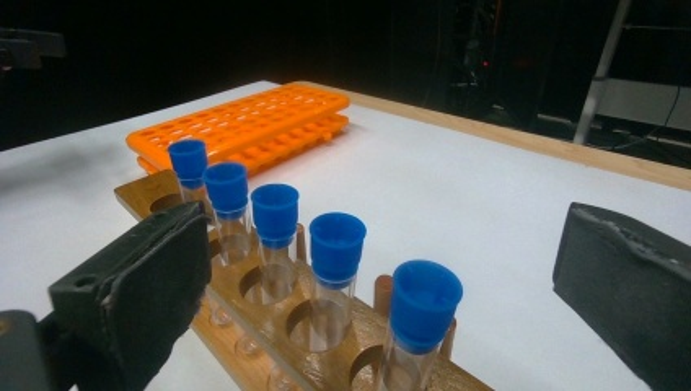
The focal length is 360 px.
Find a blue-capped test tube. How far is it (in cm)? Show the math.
Position in the image: (427, 289)
Edges: (390, 323), (445, 332)
Size in the image = √((445 - 390)² + (332 - 323)²) = 56 px
Actual size ≈ 1.3 cm
Distance = focal length · actual size / size in the image = 360 · 1.3 / 56 = 8.4 cm
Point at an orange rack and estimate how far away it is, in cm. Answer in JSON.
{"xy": [258, 129], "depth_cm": 38.2}
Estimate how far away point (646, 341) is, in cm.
6.5
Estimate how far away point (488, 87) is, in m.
2.02
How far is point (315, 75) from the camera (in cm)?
169.3
